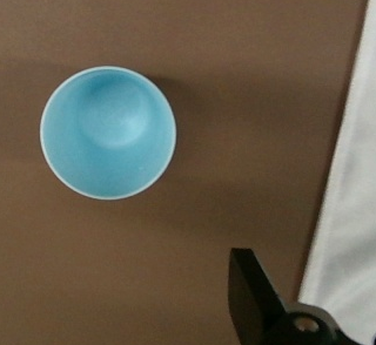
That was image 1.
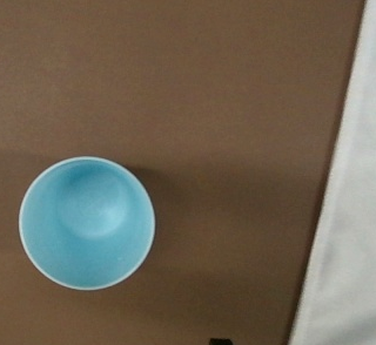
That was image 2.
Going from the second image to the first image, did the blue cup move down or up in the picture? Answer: Up.
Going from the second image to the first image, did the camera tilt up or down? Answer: Down.
